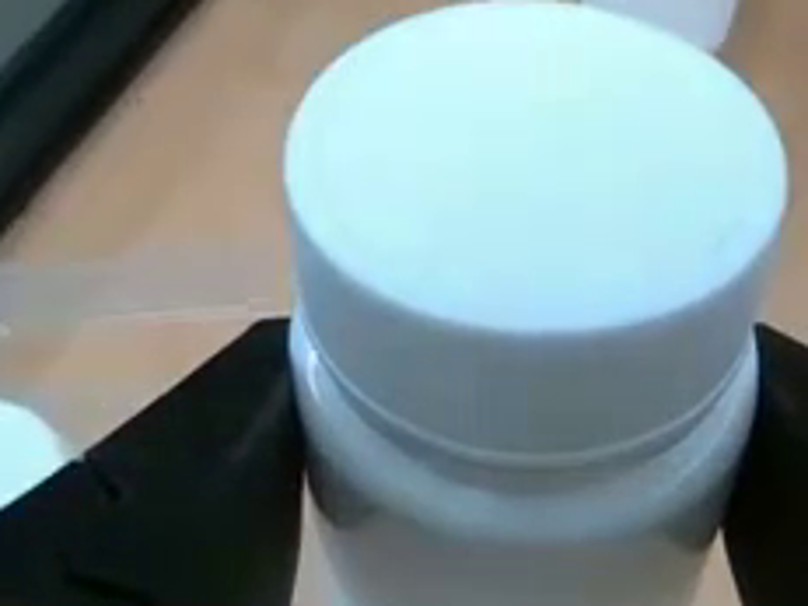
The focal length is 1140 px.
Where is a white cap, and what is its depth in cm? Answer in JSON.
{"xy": [536, 162], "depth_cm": 7.9}
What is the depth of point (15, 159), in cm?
26.6
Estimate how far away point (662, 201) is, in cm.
7.6
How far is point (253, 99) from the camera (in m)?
0.293
